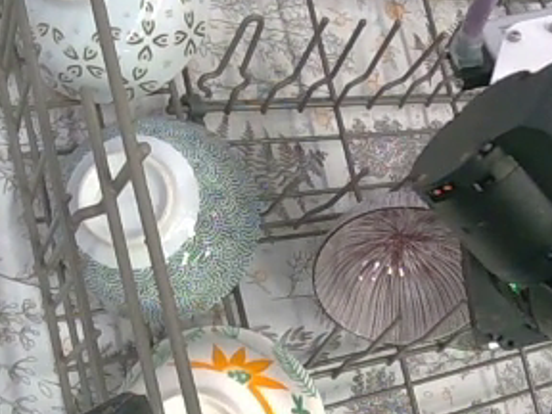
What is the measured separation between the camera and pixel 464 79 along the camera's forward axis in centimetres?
33.9

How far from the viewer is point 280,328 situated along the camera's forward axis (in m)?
0.516

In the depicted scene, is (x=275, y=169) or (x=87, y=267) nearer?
(x=87, y=267)

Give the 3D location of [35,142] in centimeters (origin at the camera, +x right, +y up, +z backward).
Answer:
(-14.1, 3.6, -46.9)

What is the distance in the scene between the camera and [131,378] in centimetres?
42.8

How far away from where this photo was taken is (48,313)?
1.506 ft

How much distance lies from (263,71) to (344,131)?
0.075 metres

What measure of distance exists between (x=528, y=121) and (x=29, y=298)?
0.338 metres

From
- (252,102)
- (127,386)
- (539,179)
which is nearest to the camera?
(539,179)

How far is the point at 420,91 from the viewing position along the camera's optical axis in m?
0.636

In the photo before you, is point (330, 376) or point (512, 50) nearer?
point (512, 50)

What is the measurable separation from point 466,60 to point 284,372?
7.15 inches

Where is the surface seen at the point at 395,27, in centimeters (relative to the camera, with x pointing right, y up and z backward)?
(9.9, 14.5, -62.5)

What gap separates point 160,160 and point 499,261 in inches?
7.75

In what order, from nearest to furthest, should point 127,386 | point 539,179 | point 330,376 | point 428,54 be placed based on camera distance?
point 539,179 → point 127,386 → point 330,376 → point 428,54

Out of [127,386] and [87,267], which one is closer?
[87,267]

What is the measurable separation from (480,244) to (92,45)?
0.256 m

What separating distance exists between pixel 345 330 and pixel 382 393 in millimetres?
66

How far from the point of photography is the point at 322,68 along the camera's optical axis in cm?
60.6

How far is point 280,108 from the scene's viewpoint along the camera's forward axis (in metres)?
0.561

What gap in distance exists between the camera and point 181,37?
1.441 feet

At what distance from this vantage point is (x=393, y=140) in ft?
1.993

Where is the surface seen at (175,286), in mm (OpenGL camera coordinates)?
(-52, -42, -395)
